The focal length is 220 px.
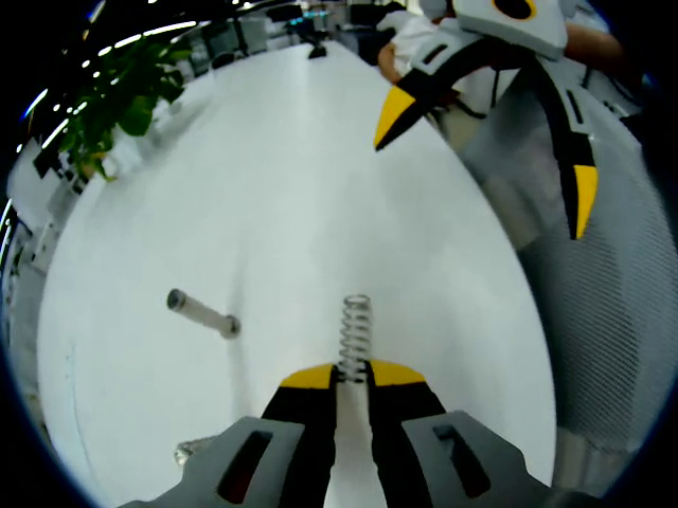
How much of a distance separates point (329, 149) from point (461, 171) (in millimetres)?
140

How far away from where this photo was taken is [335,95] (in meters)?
0.31

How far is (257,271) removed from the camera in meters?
0.15

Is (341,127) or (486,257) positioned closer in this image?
(486,257)

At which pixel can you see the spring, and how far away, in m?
(355,331), 0.126 m

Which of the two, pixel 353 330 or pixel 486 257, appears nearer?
pixel 353 330

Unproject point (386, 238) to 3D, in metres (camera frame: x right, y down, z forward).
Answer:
(0.029, -0.015, 0.161)

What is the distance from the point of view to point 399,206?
0.575 feet

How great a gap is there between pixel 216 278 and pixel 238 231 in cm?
4.5

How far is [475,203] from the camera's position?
0.17 meters

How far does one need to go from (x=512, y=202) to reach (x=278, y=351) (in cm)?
22.8

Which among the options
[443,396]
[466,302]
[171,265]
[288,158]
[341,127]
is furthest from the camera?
[341,127]

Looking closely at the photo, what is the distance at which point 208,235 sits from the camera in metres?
0.18

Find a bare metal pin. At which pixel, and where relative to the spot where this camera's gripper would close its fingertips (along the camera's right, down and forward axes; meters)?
[202, 313], offset (-0.081, -0.029, -0.014)

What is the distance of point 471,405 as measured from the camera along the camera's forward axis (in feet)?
0.33

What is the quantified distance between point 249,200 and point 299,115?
0.17 metres

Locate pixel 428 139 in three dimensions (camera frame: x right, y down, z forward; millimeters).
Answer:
(98, -142, 226)

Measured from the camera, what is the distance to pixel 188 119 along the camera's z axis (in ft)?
1.23

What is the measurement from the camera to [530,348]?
0.11 metres
